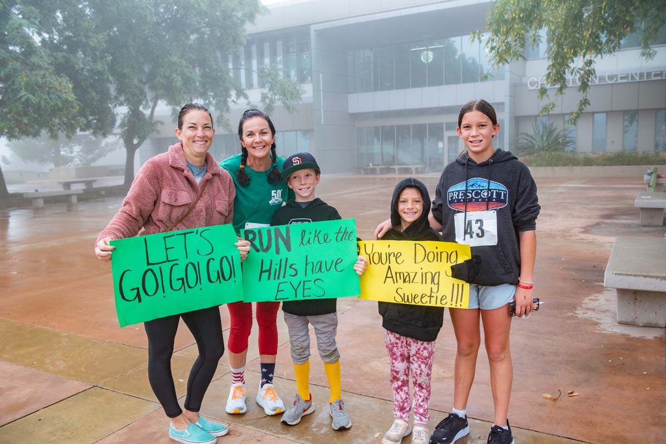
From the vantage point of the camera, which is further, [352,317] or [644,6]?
[644,6]

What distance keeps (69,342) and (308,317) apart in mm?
2795

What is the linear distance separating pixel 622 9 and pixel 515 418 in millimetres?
9169

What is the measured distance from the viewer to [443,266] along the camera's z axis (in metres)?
2.98

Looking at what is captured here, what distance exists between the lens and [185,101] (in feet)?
84.0

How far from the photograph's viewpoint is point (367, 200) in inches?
653

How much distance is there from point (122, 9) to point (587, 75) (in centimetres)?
1709

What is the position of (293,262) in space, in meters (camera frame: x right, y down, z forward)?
(-0.23, 0.24, 3.30)

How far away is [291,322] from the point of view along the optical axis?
3330mm

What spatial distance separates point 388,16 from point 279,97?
25.7 ft

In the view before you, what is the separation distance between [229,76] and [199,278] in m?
24.8

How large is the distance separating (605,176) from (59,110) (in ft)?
73.3

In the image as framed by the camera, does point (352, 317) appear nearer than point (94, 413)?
No

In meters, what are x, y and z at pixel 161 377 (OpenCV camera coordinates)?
(-0.94, 0.85, 3.02)

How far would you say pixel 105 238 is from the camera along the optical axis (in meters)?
2.86

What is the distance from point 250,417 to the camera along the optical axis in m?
3.45

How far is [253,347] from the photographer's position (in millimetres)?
4734

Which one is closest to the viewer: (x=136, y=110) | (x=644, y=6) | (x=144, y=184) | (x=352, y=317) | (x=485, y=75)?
(x=144, y=184)

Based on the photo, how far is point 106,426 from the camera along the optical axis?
3.35 metres

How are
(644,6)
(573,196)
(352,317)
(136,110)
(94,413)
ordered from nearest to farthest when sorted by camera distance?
(94,413), (352,317), (644,6), (573,196), (136,110)

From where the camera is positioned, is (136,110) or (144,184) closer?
(144,184)

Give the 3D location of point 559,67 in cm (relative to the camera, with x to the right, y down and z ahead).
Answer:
(454, -310, 1106)

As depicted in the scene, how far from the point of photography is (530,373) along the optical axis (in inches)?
156
